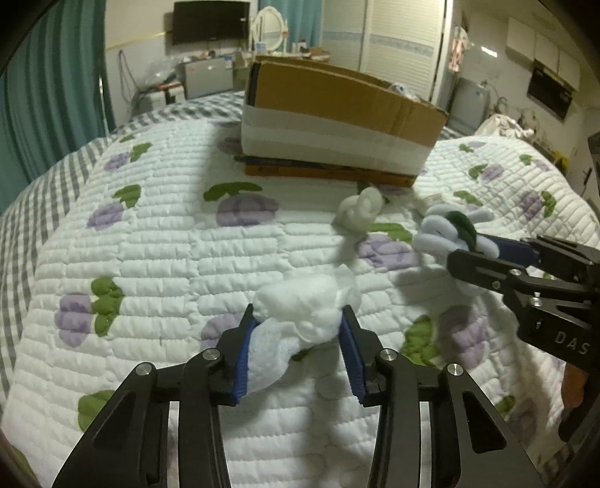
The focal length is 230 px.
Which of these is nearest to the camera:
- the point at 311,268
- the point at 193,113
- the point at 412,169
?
the point at 311,268

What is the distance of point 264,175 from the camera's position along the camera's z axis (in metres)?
0.218

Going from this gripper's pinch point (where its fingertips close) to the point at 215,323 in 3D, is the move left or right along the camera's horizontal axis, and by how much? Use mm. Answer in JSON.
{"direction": "left", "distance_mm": 49}

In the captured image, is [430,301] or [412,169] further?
[412,169]

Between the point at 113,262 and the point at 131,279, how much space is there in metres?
0.025

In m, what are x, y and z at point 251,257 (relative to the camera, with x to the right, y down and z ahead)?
(-0.031, 0.003, 0.157)

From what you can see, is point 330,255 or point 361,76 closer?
point 330,255

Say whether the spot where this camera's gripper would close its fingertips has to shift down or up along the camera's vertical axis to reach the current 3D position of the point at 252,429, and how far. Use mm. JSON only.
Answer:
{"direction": "down", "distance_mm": 56}

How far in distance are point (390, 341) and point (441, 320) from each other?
0.041 metres

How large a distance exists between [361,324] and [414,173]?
0.688ft

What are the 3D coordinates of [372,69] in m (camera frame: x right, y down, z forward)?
(0.774, -1.876, 1.728)

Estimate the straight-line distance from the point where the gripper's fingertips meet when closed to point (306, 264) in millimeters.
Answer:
38

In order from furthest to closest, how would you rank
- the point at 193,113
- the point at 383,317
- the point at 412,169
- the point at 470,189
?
1. the point at 193,113
2. the point at 470,189
3. the point at 412,169
4. the point at 383,317

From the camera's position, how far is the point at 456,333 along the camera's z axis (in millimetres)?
119

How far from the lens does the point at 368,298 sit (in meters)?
0.140

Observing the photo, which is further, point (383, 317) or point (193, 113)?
point (193, 113)

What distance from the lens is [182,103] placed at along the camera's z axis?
353mm

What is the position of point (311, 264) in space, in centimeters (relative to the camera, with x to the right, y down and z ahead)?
(0.9, 0.8, 15.7)

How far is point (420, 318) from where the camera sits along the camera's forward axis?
5.09 inches

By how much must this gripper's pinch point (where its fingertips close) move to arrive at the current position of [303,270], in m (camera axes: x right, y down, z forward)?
(0.005, -0.023, 0.023)

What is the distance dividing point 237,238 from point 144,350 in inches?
4.02

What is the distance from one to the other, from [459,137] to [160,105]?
63.21 inches

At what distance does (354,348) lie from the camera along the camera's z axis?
3.31 inches

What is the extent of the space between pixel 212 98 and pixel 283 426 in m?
0.544

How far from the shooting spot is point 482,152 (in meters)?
0.293

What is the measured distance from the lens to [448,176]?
290mm

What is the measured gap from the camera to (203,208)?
0.179m
